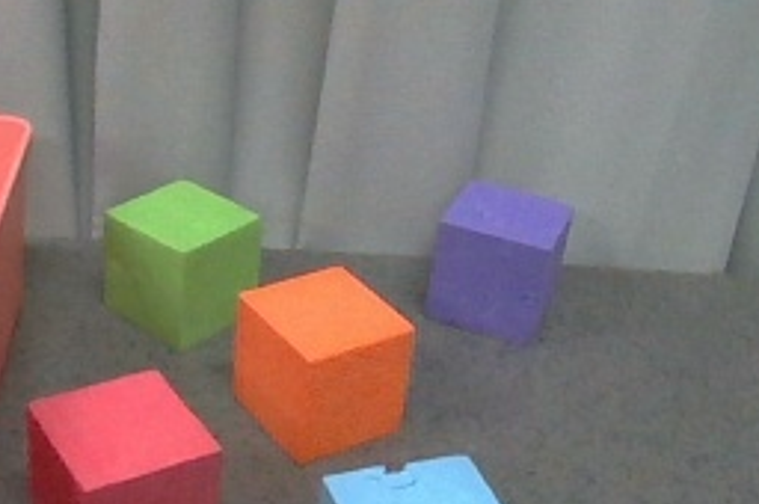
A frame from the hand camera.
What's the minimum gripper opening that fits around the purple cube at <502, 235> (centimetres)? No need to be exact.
About 7 centimetres across.

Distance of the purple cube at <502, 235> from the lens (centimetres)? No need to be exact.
Maybe 63 centimetres.

